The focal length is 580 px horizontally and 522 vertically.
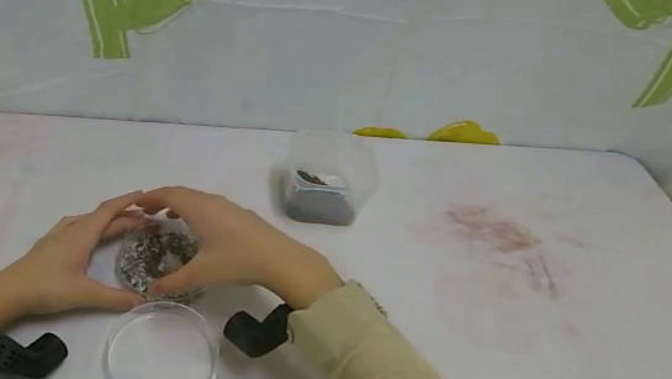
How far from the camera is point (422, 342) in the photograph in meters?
0.579

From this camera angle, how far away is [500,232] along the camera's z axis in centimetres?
67.9

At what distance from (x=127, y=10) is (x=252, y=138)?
0.758 feet

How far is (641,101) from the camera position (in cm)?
73.3

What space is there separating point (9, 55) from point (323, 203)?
0.378m

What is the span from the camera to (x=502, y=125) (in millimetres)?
757

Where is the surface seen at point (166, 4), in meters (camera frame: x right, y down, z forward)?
(-0.159, -0.192, 0.515)

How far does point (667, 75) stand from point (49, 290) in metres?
0.678

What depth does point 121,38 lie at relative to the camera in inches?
21.55

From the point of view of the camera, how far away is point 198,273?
1.488ft

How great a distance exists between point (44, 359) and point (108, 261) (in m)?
0.115

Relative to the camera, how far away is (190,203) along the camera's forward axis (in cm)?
47.3

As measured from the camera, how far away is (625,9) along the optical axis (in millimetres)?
627

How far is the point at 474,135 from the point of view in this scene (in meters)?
0.770

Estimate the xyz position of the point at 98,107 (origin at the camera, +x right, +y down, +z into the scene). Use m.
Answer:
(-0.274, -0.100, 0.626)

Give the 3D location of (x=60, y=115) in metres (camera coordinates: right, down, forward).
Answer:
(-0.323, -0.092, 0.628)

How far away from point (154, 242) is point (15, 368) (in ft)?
0.570
